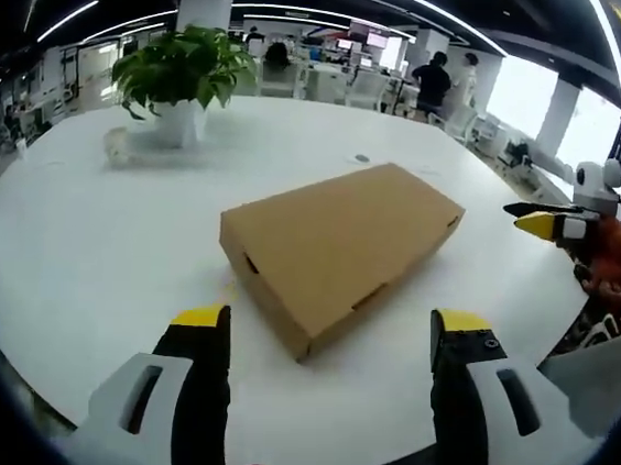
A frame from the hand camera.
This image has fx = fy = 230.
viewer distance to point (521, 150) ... 290 cm
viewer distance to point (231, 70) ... 45 cm
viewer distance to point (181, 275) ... 26 cm
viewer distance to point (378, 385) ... 20 cm
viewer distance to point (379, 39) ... 240 cm
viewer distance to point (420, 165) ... 61 cm
